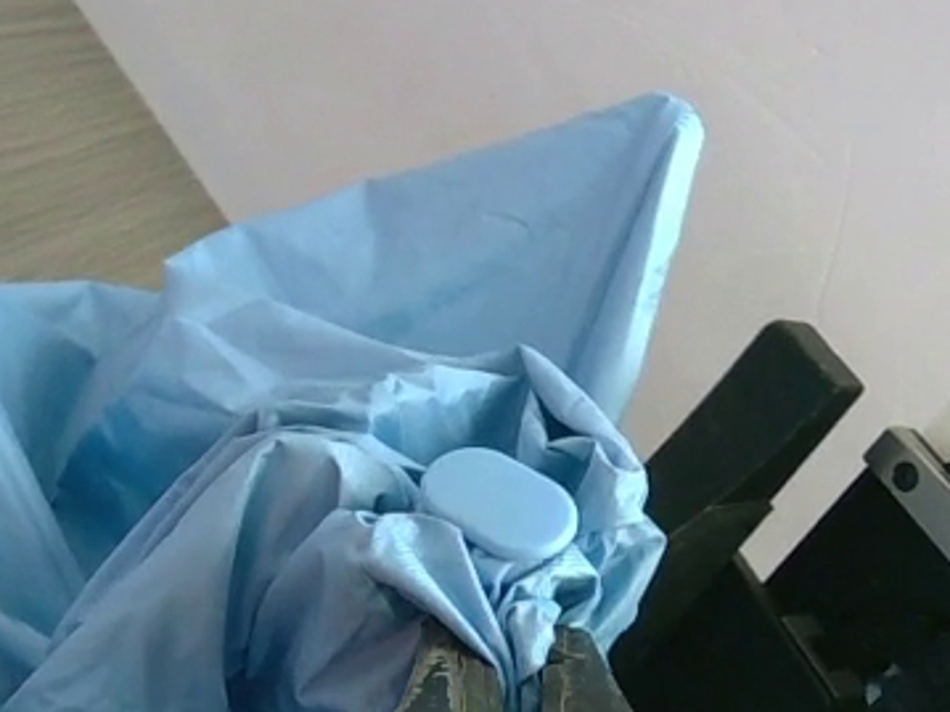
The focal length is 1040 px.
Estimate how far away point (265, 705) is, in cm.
15.4
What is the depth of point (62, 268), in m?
0.58
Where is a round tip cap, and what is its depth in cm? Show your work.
Location: (496, 504)
Edges: (433, 466), (567, 546)
Apparent size = √((567 − 433)² + (546 − 466)²) = 156 px
Actual size ≈ 2.2 cm
Distance = focal length × actual size / apparent size = 1040 × 2.2 / 156 = 14.7 cm
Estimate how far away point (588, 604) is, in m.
0.14
